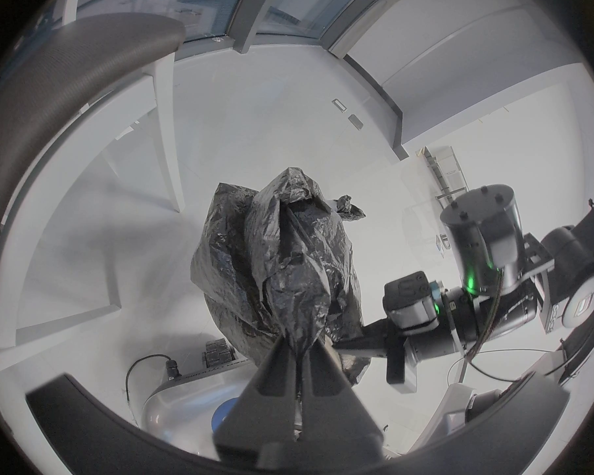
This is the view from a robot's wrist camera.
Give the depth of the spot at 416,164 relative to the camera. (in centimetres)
165.1 centimetres.

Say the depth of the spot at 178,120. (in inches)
17.9 inches.

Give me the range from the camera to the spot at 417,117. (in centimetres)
132.4 centimetres.

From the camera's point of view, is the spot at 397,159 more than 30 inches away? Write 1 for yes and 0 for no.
1

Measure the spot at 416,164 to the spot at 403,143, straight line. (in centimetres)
60.8 centimetres.

